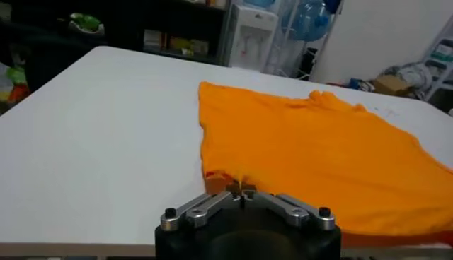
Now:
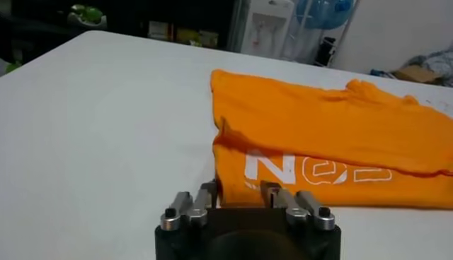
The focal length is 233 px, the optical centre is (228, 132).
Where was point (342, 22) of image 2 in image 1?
[321, 35]
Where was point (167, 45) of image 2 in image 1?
[162, 59]
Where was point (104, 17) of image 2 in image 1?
[101, 25]
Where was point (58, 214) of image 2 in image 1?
[98, 177]
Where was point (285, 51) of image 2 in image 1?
[271, 59]
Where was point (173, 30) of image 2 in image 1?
[166, 39]
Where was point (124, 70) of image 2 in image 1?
[129, 81]
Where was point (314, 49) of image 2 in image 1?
[298, 58]
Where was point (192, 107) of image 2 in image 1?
[183, 112]
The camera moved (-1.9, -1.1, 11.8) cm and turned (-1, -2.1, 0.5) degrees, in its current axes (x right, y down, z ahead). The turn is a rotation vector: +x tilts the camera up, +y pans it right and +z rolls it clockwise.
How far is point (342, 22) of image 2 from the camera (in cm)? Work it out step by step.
In image 1: (321, 35)
Lens distortion: small
Without the rotation = (321, 35) rotated by (1, 2.1, -0.5) degrees = (331, 28)
Shift in x = 331 - 342 = -11 px
Pixels from centre = 331 - 228 = 103 px
Depth = (focal length * move right - pixels from centre * move ahead) / shift = (233 * (-1.9) - 103 * 11.8) / (-11) = (-442.7 - 1215.4) / (-11) = -1658.1 / (-11) = 150.7 cm
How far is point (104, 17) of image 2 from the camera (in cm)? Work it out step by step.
In image 1: (101, 25)
Lens distortion: small
Without the rotation = (101, 25) rotated by (1, 2.1, -0.5) degrees = (110, 23)
Shift in x = 110 - 104 = 6 px, too small to triangulate
Depth by eye: about 152.3 cm
